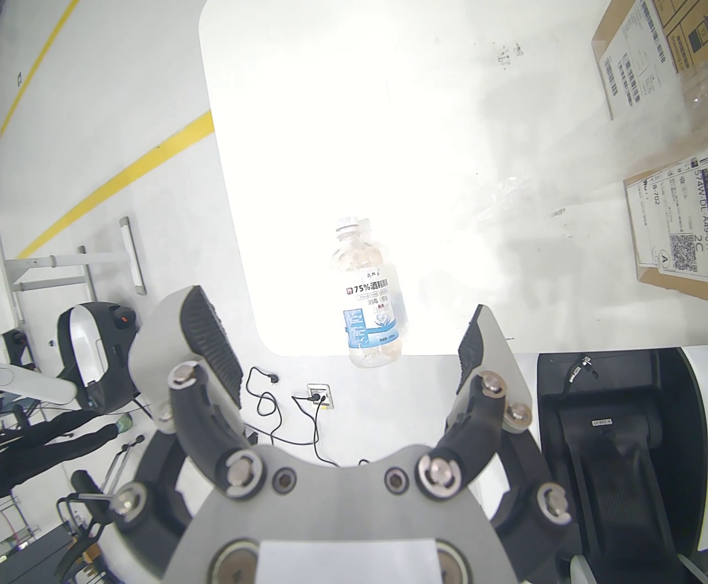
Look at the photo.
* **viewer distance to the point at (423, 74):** 11 inches
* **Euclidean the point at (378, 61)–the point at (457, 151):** 6 inches
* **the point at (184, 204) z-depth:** 53 inches
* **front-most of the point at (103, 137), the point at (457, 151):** the point at (457, 151)
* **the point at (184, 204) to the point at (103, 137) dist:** 35 inches
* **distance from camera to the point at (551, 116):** 10 inches
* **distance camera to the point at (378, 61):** 12 inches
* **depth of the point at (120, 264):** 66 inches
